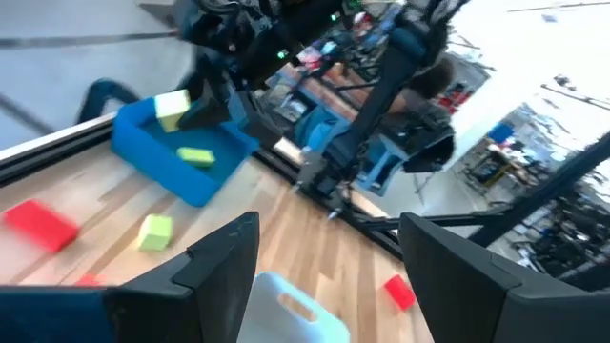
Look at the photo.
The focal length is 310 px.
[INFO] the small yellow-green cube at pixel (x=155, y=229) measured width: 3.9 centimetres
